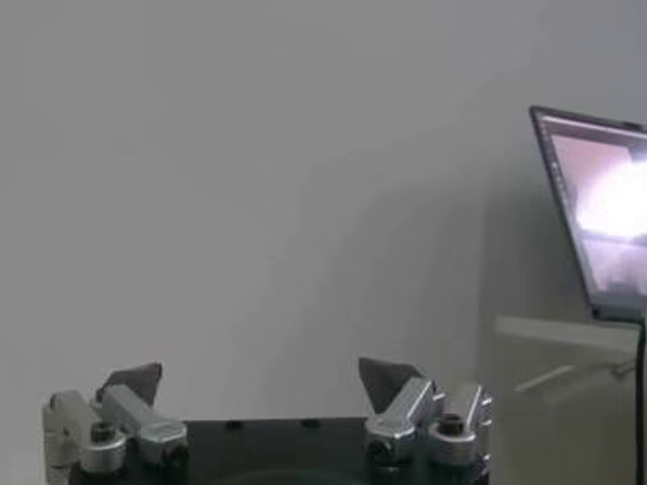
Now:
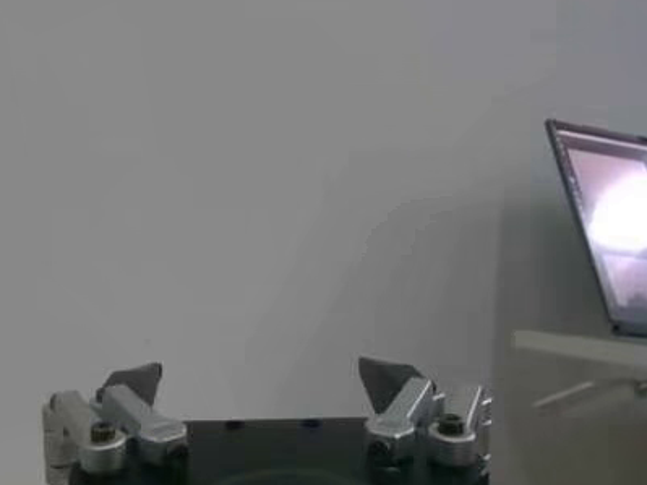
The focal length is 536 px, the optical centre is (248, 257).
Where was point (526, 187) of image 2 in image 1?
[511, 173]
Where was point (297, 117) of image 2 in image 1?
[281, 104]
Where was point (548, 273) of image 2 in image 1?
[533, 259]
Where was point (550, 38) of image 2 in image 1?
[536, 23]
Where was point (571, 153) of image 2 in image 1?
[555, 139]
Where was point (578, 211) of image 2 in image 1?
[560, 197]
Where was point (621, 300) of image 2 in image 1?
[601, 285]
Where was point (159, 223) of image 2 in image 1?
[143, 210]
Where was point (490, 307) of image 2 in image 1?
[474, 293]
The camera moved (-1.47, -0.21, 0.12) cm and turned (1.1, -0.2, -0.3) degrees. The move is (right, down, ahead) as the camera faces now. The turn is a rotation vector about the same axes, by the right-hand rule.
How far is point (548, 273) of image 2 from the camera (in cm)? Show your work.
Match in image 1: (533, 259)
Lens distortion: small
With the camera's turn undone = (533, 259) rotated by (-1.1, 0.2, 0.3) degrees = (535, 271)
Shift in x = 535 - 548 = -13 px
Pixels from centre = 535 - 248 = 287 px
Depth = (focal length · move right - pixels from centre · move ahead) / shift = (536 · (-1.47) - 287 · 0.12) / (-13) = (-787.92 - 34.44) / (-13) = -822.36 / (-13) = 63.3 cm
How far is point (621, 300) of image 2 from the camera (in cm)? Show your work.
Match in image 1: (601, 285)
Lens distortion: small
With the camera's turn undone = (601, 285) rotated by (-1.1, 0.2, 0.3) degrees = (604, 297)
Shift in x = 604 - 621 = -17 px
Pixels from centre = 604 - 248 = 356 px
Depth = (focal length · move right - pixels from centre · move ahead) / shift = (536 · (-1.47) - 356 · 0.12) / (-17) = (-787.92 - 42.72) / (-17) = -830.64 / (-17) = 48.9 cm
